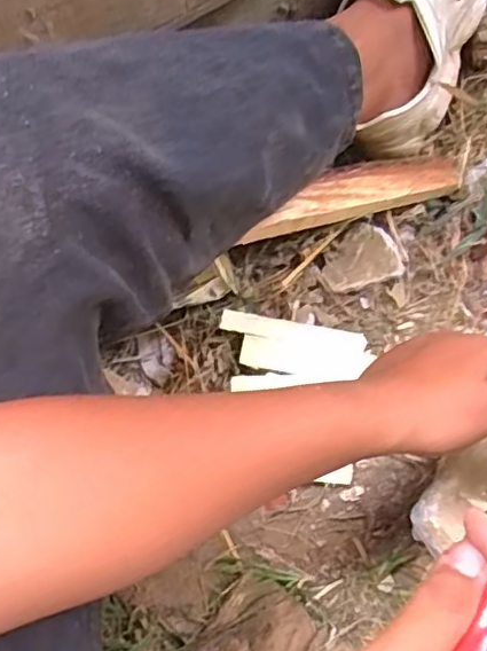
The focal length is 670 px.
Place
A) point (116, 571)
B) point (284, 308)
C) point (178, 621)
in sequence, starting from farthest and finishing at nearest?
1. point (284, 308)
2. point (178, 621)
3. point (116, 571)

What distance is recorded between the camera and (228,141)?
43.3 cm

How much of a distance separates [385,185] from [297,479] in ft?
1.123

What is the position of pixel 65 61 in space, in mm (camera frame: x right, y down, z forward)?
(-92, -137, 361)

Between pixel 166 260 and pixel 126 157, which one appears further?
pixel 166 260

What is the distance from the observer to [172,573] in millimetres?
573

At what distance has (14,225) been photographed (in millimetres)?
307

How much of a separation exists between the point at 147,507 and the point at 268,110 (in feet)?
0.954

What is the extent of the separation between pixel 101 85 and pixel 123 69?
1.06 inches

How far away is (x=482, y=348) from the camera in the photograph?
40.5cm

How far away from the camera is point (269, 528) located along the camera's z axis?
57.7 cm

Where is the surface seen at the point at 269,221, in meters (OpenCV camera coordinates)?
(0.023, -0.087, 0.570)

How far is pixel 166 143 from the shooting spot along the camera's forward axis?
1.275 feet

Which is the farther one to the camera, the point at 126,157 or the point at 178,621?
the point at 178,621

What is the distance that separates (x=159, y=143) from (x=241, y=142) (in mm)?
75

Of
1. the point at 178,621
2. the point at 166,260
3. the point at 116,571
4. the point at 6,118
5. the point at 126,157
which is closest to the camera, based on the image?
the point at 116,571

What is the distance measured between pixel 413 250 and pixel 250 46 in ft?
0.838

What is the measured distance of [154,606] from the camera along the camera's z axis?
1.840 ft

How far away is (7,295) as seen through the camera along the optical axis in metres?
0.308

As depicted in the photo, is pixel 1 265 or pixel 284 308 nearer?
pixel 1 265

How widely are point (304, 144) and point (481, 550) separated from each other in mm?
335

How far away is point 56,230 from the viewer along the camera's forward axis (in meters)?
0.323

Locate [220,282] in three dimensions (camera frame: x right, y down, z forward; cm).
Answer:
(-2.0, -3.7, 59.0)
